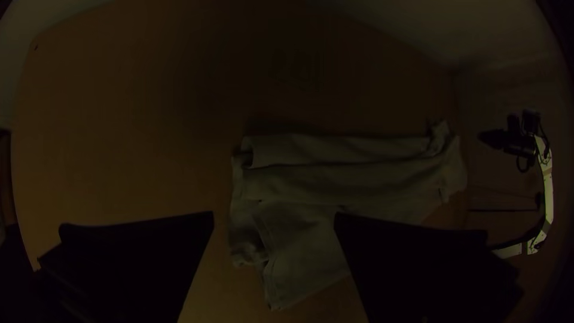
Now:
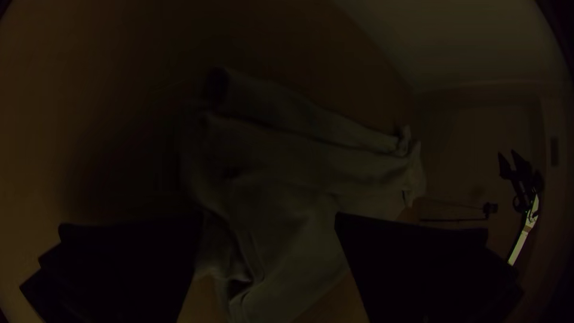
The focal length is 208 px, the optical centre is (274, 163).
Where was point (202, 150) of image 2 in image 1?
[246, 184]
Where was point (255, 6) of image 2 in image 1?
[270, 67]
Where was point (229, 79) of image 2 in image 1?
[258, 137]
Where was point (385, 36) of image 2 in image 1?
[412, 34]
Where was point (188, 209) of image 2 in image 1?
[240, 216]
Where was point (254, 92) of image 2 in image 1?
[275, 142]
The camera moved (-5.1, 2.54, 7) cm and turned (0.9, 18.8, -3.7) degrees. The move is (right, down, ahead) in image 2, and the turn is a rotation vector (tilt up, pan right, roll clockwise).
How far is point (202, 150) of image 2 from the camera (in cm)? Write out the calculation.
Same point in image 1: (246, 184)
Lens distortion: small
With the camera's turn undone = (246, 184) rotated by (-0.9, -18.8, 3.7) degrees = (169, 185)
Shift in y = 185 - 150 = 35 px
Pixels from centre = 185 - 163 = 22 px
Depth = (focal length * move down - pixels from centre * move ahead) / shift = (208 * 2.54 - 22 * 7) / 35 = (528.32 - 154) / 35 = 374.32 / 35 = 10.7 cm
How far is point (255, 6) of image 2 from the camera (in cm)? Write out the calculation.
Same point in image 1: (270, 67)
Lens distortion: too large to triangulate
Depth by eye ~ 13.9 cm
